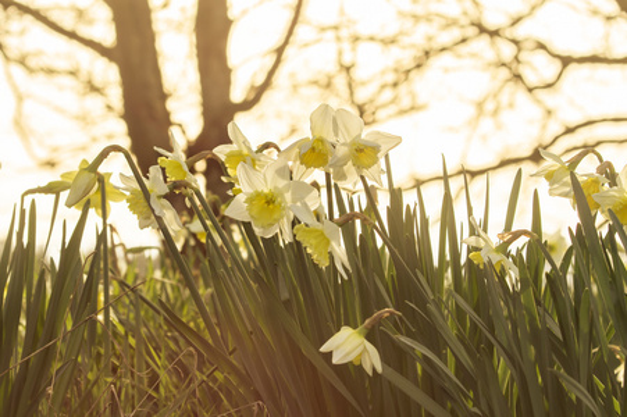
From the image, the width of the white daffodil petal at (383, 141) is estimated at 25 millimeters.
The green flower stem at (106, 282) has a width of 8 millimeters.
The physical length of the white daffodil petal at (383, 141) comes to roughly 36 millimeters.
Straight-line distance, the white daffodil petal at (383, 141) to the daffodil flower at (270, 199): 134 millimeters.
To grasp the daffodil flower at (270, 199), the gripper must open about 88 millimeters.
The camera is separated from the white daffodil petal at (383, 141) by 1143 millimeters.
